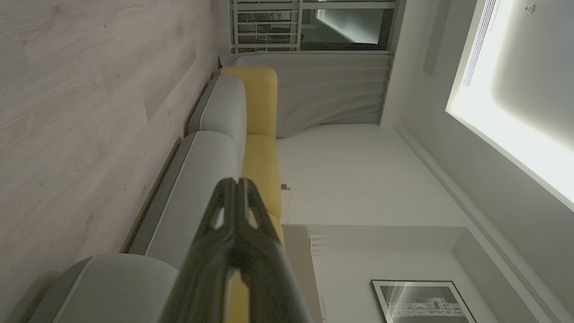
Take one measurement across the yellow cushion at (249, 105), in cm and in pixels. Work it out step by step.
Real span ≈ 64.4 cm
Edge pixels: (249, 66), (249, 134)
Apparent span = 134 - 66 = 68 px
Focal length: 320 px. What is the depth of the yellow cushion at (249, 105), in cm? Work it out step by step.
Depth = focal length * real span / apparent span = 320 * 64.4 / 68 = 303.1 cm
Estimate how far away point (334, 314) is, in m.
2.12
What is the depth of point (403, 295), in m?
2.29
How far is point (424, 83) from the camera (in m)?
3.77
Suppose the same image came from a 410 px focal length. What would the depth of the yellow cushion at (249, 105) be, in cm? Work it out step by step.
Depth = focal length * real span / apparent span = 410 * 64.4 / 68 = 388.3 cm
